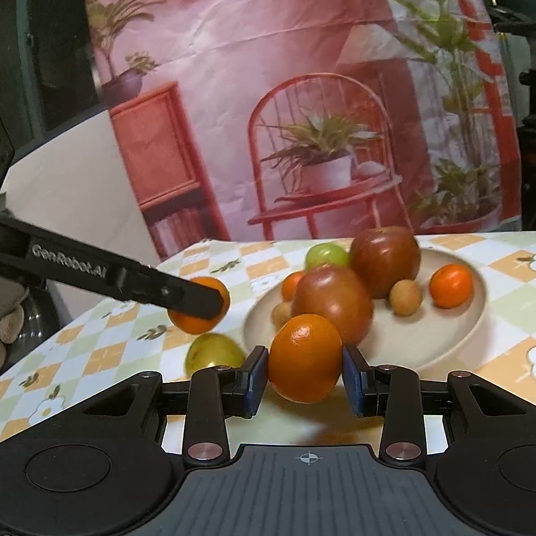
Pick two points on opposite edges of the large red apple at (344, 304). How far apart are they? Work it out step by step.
Physical size ≈ 5.6 cm
Opposite edges: (299, 280), (371, 319)
Apparent size = sqrt((371 - 299)^2 + (319 - 280)^2) = 82 px
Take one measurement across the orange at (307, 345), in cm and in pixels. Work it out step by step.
Physical size ≈ 3.9 cm
Opposite edges: (300, 402), (311, 314)
Apparent size = sqrt((311 - 300)^2 + (402 - 314)^2) = 89 px
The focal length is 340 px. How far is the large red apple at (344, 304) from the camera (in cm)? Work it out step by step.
Distance = focal length * physical size / apparent size = 340 * 5.6 / 82 = 23.2 cm
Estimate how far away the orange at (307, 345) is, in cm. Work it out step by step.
Distance = focal length * physical size / apparent size = 340 * 3.9 / 89 = 14.9 cm
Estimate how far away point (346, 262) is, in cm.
30.5
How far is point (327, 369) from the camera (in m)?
0.14
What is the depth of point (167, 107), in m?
0.75
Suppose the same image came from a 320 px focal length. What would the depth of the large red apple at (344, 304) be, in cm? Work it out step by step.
Distance = focal length * physical size / apparent size = 320 * 5.6 / 82 = 21.9 cm
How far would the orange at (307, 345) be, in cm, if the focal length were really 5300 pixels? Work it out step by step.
Distance = focal length * physical size / apparent size = 5300 * 3.9 / 89 = 232.2 cm
